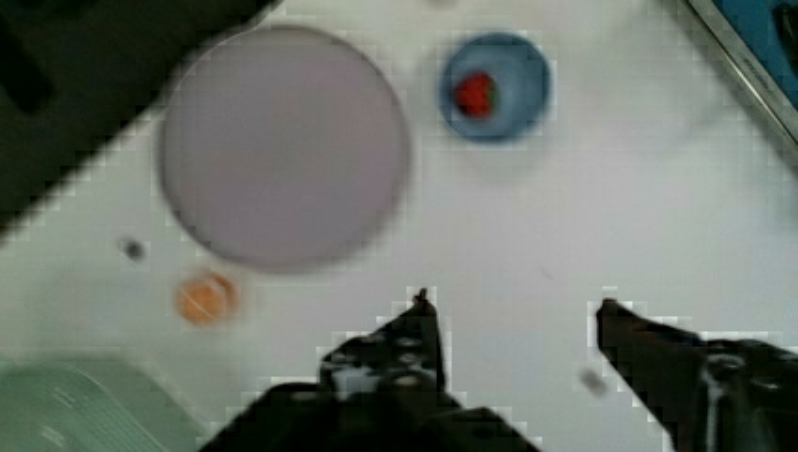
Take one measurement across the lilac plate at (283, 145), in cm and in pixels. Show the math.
Actual span ~ 23.8 cm
Edges: (159, 147), (409, 147)
Span in pixels = 409 - 159 = 250 px
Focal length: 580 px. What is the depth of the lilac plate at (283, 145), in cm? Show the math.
Distance = focal length * actual span / span in pixels = 580 * 23.8 / 250 = 55.2 cm
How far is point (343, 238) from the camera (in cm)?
55.6
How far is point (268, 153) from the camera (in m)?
0.552
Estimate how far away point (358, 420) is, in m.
0.105
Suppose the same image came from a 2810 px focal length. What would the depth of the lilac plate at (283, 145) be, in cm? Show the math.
Distance = focal length * actual span / span in pixels = 2810 * 23.8 / 250 = 267.5 cm
